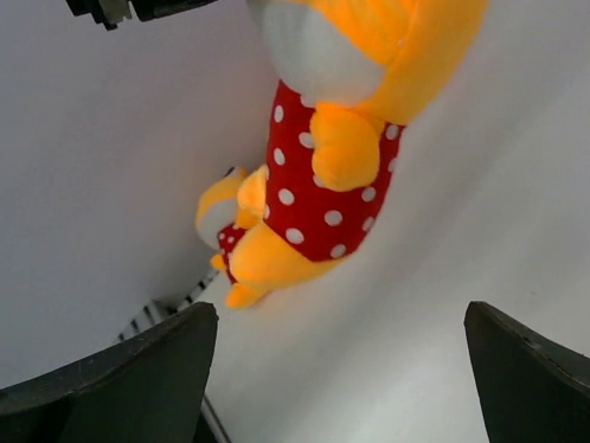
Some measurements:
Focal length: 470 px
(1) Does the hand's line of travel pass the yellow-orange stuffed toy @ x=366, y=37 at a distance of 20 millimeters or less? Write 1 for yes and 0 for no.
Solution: 0
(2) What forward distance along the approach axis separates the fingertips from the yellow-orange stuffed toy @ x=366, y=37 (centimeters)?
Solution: 9 centimeters.
